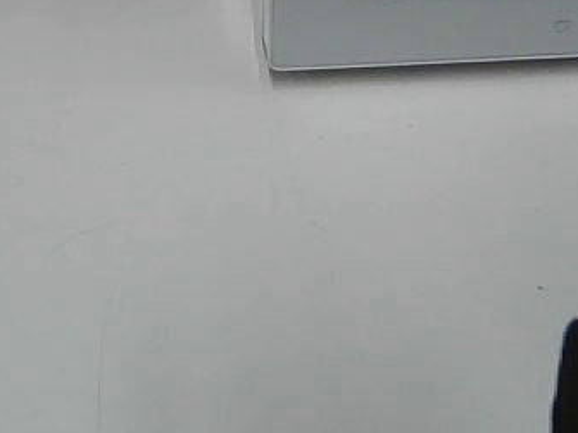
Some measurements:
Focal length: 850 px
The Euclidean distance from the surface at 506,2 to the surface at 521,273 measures 16.8 centimeters.
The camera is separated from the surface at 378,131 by 52.1 centimeters.
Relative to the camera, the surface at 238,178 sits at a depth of 49.2 centimeters.
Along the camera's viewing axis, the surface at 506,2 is 51.6 centimeters out.
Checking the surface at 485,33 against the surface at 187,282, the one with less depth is the surface at 187,282.
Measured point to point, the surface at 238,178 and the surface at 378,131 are 9.3 centimeters apart.
